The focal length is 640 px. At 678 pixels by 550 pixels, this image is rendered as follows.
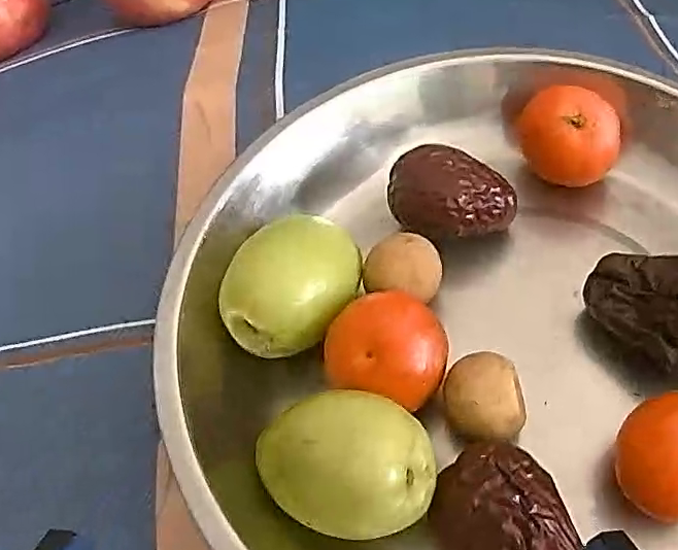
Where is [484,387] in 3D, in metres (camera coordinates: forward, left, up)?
(0.170, -0.040, -0.031)

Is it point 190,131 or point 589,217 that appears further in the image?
point 190,131

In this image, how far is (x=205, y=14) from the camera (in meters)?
0.352

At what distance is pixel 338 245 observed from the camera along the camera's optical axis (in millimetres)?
197

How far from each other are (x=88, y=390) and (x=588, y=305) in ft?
0.574

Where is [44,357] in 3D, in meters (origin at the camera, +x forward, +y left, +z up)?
(0.224, 0.113, -0.029)

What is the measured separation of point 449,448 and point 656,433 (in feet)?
0.204

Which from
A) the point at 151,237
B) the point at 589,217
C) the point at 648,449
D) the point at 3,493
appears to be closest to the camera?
the point at 648,449

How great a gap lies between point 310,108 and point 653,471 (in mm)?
171

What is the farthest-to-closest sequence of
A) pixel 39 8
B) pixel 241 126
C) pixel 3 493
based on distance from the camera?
pixel 39 8
pixel 241 126
pixel 3 493

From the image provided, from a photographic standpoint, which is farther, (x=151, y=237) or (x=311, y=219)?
(x=151, y=237)

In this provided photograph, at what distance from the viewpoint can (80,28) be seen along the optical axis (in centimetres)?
38.2

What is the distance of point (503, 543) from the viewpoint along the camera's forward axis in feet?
0.462

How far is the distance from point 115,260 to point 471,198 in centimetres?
14.1

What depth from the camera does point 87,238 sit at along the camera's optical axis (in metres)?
0.256

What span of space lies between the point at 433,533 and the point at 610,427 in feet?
0.212

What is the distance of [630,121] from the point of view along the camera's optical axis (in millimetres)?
231

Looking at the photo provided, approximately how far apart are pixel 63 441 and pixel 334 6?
26.2cm

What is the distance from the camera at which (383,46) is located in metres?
0.298

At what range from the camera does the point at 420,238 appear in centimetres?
20.3

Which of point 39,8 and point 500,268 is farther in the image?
point 39,8

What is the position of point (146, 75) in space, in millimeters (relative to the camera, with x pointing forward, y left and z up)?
(317, 101, 109)

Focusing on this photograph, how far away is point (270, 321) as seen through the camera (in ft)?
0.604
